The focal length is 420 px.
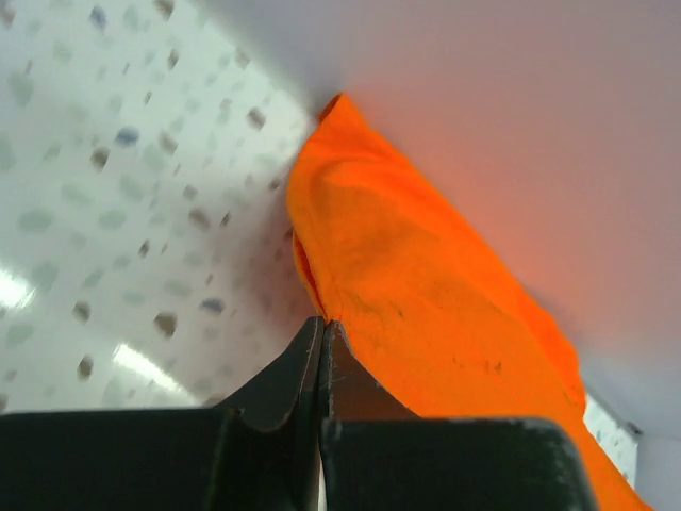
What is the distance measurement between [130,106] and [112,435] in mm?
352

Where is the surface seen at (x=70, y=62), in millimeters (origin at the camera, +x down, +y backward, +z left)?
(-144, -300, 202)

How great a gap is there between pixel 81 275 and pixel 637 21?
417mm

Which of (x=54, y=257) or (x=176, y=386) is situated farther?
(x=176, y=386)

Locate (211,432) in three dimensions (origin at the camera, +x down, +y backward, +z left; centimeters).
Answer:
(1.4, -3.3, 1.1)

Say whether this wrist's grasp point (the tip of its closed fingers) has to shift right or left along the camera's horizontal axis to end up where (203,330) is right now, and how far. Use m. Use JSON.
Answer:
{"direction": "left", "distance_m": 0.106}

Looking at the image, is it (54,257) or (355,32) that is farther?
(355,32)

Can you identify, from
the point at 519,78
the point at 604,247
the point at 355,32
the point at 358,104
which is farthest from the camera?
the point at 604,247

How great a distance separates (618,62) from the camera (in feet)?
0.987

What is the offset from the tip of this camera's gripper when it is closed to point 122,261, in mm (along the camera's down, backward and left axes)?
(-23, -153, 156)

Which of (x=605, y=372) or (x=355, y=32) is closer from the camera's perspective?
(x=355, y=32)

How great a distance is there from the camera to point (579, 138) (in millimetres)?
362

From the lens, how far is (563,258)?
0.496 meters

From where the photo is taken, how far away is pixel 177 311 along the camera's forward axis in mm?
320

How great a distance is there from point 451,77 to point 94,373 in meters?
0.366

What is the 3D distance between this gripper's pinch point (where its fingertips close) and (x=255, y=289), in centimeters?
22.7

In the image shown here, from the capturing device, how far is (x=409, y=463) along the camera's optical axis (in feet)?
0.102

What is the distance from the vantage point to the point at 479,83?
358mm

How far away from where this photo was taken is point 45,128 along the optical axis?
28.4cm

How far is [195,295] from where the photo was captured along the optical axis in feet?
1.083

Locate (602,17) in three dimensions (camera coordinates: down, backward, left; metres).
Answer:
(-0.166, -0.283, -0.176)

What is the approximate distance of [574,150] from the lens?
373 millimetres

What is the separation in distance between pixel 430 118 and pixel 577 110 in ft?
0.421

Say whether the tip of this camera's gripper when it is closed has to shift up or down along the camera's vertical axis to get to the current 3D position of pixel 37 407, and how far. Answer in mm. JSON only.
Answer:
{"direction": "down", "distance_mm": 69}

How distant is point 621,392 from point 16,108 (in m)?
0.901

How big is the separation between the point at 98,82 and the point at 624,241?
511mm

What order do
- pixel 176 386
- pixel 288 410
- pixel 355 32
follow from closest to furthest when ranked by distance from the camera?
pixel 288 410 < pixel 176 386 < pixel 355 32
